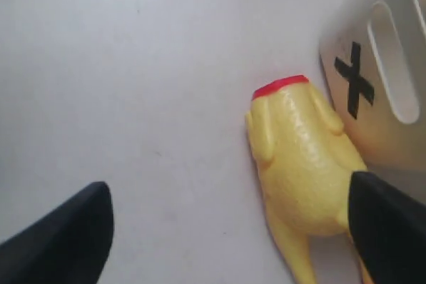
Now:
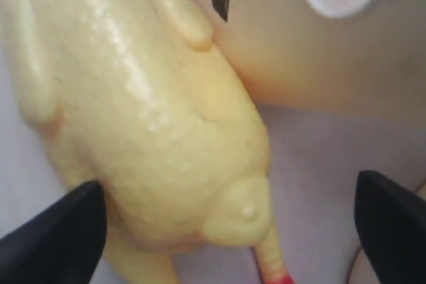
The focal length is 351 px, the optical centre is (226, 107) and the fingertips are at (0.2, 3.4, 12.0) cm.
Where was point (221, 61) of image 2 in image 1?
[347, 140]
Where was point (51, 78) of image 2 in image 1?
[274, 142]
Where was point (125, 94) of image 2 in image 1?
[305, 151]
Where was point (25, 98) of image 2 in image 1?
[261, 149]
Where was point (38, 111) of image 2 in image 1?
[266, 155]
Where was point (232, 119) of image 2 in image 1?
[354, 168]
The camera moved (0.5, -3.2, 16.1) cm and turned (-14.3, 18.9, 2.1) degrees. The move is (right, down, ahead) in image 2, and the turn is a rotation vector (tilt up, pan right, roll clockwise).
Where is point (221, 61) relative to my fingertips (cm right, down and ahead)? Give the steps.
In image 1: (347, 140)
Lens distortion: small, but the parallax is too slight for a reliable depth
Depth by eye ≈ 13.7 cm
Right of the camera = (x - centre x) * depth / focal length = (221 - 226) * 13.7 / 351 = -0.2 cm
Down from the camera = (y - centre y) * depth / focal length = (61 - 107) * 13.7 / 351 = -1.8 cm
From the fingertips = (right, down, depth) - fingertips = (-0.2, -1.8, 13.7) - (0.2, 3.4, 12.0) = (-0.4, -5.2, 1.7) cm
Between the fingers? no
